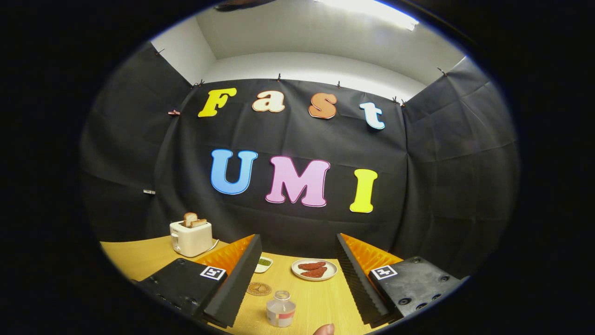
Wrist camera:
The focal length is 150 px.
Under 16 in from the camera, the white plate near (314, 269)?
no

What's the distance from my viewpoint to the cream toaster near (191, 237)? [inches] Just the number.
17.8

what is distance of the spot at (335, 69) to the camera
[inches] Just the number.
45.4

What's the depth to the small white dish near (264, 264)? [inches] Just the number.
20.6

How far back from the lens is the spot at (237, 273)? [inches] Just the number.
2.8

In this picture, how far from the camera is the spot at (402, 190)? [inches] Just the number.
33.4

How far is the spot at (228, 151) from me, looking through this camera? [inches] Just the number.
35.1

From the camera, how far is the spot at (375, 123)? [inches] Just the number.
37.6

